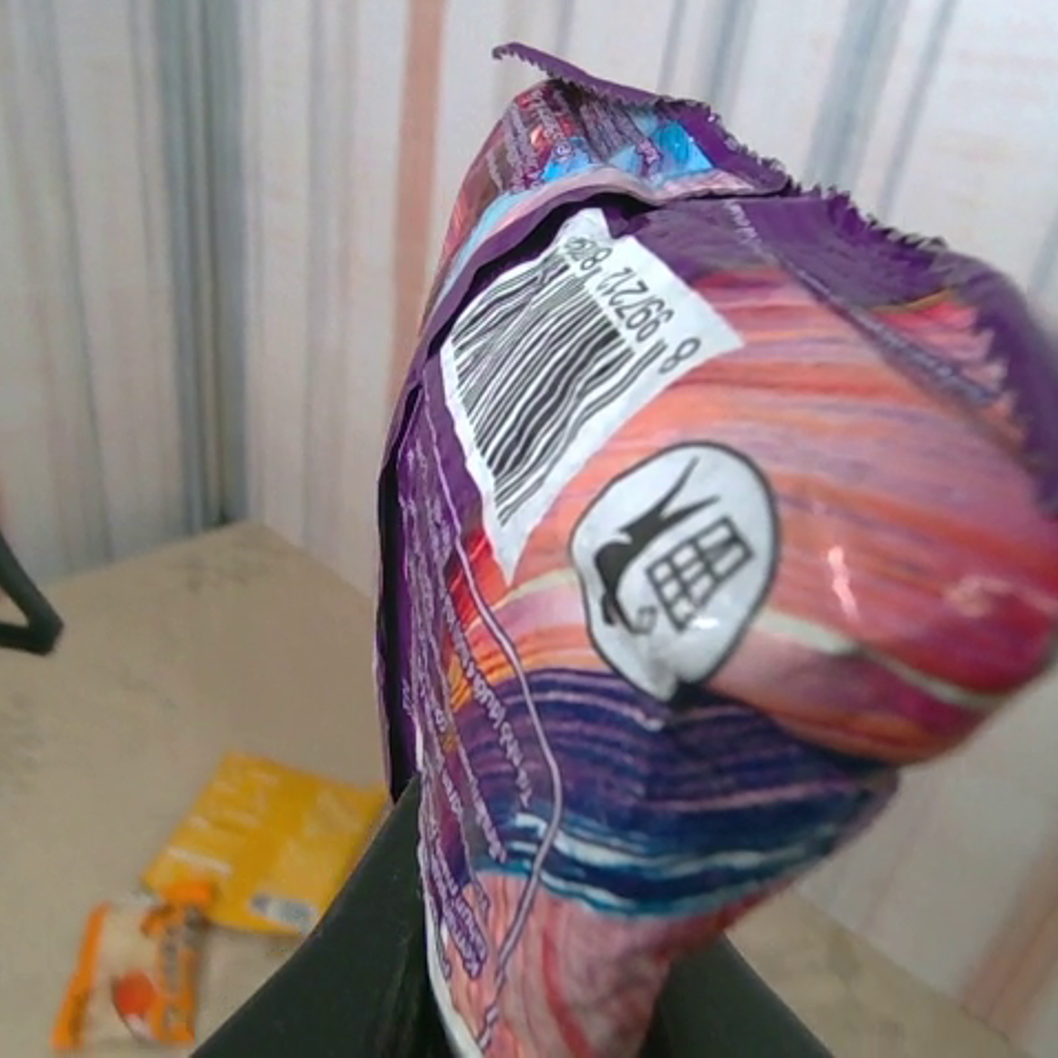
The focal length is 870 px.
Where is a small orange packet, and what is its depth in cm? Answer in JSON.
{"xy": [131, 990], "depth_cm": 52.0}
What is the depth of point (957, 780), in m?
0.552
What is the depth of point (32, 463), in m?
0.905
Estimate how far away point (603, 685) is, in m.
0.058
